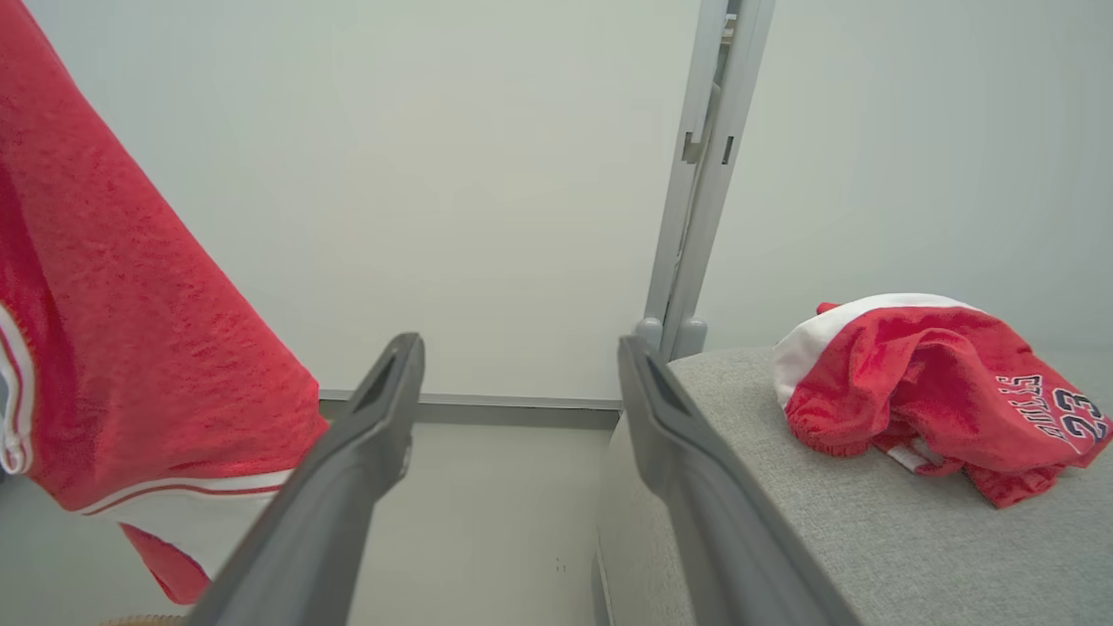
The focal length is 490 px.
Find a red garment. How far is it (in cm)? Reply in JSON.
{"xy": [907, 376], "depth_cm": 28.4}
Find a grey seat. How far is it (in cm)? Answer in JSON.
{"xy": [978, 584], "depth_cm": 23.8}
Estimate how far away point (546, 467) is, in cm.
76.9
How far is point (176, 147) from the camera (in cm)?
62.8
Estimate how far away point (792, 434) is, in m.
0.347
